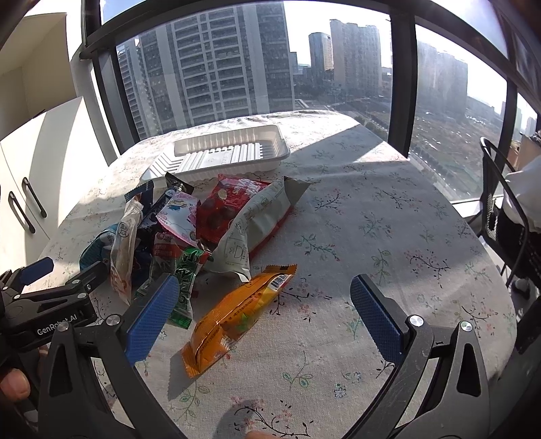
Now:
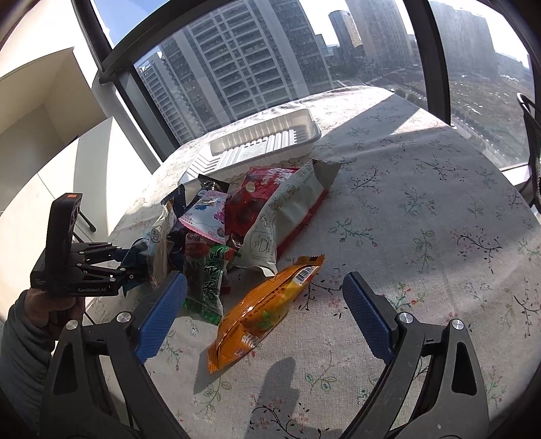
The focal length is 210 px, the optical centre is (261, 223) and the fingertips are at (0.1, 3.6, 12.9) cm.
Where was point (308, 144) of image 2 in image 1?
[277, 160]
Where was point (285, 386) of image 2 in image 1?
[265, 386]
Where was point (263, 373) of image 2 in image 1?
[241, 375]
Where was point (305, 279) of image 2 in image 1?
[280, 286]
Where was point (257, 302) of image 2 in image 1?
[236, 305]
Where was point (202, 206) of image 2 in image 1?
[176, 207]
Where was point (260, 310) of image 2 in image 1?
[239, 313]
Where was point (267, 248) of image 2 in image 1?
[243, 255]
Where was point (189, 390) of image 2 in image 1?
[162, 396]
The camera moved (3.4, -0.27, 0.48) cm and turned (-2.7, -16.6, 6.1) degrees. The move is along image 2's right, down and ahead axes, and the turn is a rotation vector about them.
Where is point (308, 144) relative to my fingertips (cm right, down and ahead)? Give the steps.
In image 1: (277, 160)
Lens distortion: too large to triangulate
Depth by eye ≈ 30.2 cm
Right of the camera ≈ 7.4 cm
Down from the camera ≈ -12.3 cm
From the fingertips = (right, down, depth) - fingertips = (7.4, -12.3, 30.2) - (0.1, 3.6, 12.9) = (7.3, -15.9, 17.3) cm
Between the fingers? no
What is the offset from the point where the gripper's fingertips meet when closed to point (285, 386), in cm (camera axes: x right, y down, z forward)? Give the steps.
In image 1: (265, 386)
Lens distortion: large, but it has little effect on this depth
Without the rotation = (265, 386) rotated by (2.7, 16.6, -6.1) degrees = (344, 375)
Disparity in x = 344 - 285 = 59 px
Pixels from centre = 344 - 261 = 83 px
Depth = (focal length × move right - pixels from centre × move ahead) / disparity = (210 × 3.4 - 83 × 0.48) / 59 = (714 - 39.84) / 59 = 674.16 / 59 = 11.4 cm
Right of the camera ≈ 1.7 cm
Down from the camera ≈ 11.5 cm
From the fingertips = (right, down, depth) - fingertips = (1.7, 11.5, 11.4) - (0.1, 3.6, 12.9) = (1.6, 7.9, -1.5) cm
Between the fingers? no
